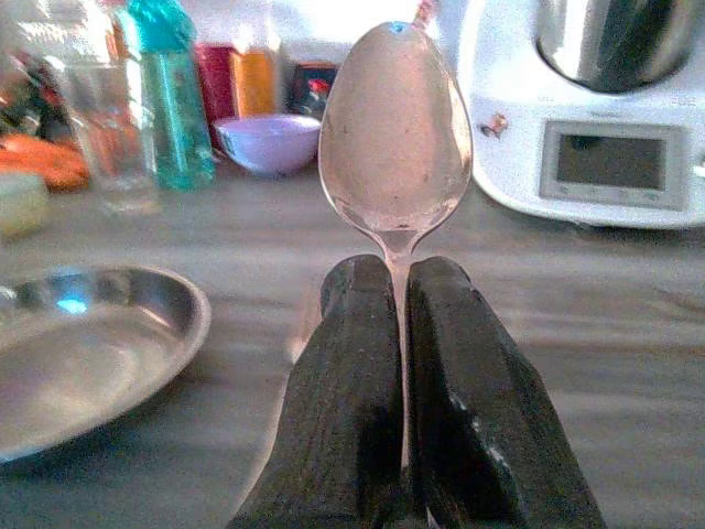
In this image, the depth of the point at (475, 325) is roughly 6.8 centimetres.
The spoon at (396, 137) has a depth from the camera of 12.2 centimetres.
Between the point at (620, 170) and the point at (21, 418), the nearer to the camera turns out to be the point at (21, 418).
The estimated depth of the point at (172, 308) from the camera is 24.8 centimetres.
